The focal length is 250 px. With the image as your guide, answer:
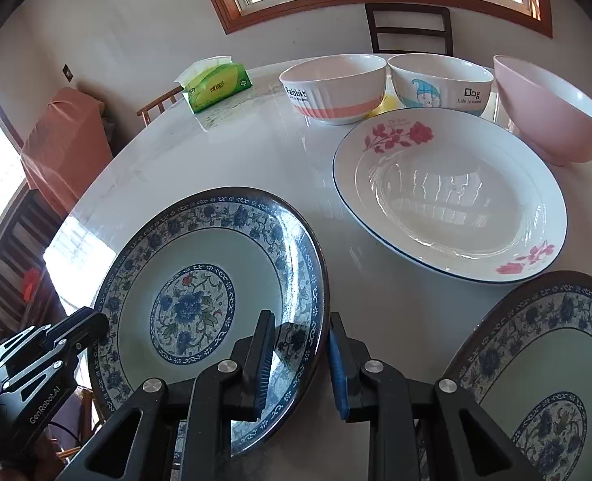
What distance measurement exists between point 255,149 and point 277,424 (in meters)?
0.25

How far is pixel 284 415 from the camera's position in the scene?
8.6cm

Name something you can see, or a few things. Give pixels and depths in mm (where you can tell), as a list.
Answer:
- Dog bowl (441, 83): 155 mm
- Rabbit bowl (333, 89): 193 mm
- white rose plate (449, 195): 155 mm
- pink bowl (554, 110)

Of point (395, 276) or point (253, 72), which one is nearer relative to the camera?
point (395, 276)

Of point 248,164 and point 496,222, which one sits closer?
point 496,222

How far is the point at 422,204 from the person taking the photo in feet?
0.51

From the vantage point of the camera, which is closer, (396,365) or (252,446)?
(252,446)

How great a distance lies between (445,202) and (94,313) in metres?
0.28

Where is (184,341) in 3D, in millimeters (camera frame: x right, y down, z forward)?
(-74, 65, 142)

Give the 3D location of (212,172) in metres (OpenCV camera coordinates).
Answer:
(-0.091, -0.075, 0.258)

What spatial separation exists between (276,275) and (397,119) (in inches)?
6.53

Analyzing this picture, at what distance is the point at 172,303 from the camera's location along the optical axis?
162 millimetres

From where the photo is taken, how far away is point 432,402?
58 millimetres

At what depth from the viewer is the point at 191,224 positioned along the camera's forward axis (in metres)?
0.19

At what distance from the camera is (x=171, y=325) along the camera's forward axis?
0.15 metres

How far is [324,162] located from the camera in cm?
21.1

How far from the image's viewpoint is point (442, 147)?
0.18 metres

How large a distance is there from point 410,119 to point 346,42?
3.295ft
